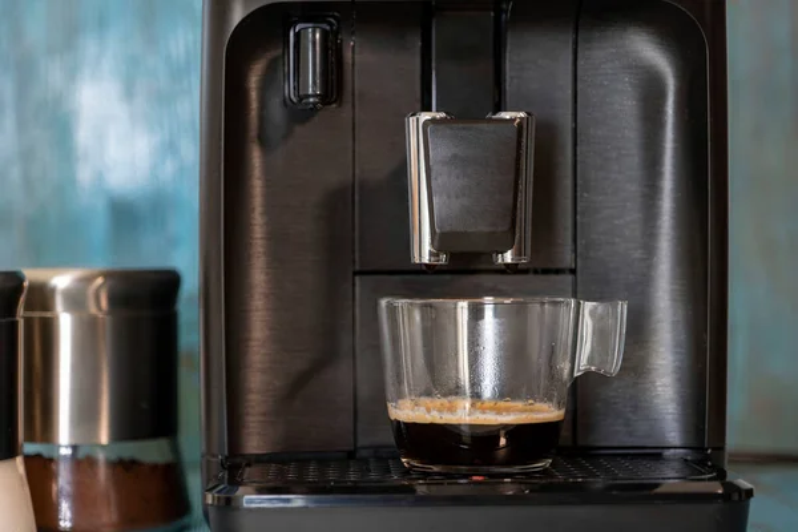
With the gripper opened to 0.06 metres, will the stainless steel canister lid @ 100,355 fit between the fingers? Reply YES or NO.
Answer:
NO
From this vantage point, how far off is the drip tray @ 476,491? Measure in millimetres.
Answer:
721 millimetres
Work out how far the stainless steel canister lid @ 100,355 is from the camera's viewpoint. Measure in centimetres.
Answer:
83.5 centimetres
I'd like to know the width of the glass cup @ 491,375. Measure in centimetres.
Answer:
10.8 centimetres
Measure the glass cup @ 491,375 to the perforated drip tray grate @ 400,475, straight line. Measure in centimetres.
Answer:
5.9 centimetres
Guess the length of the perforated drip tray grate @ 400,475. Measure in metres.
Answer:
0.218 metres
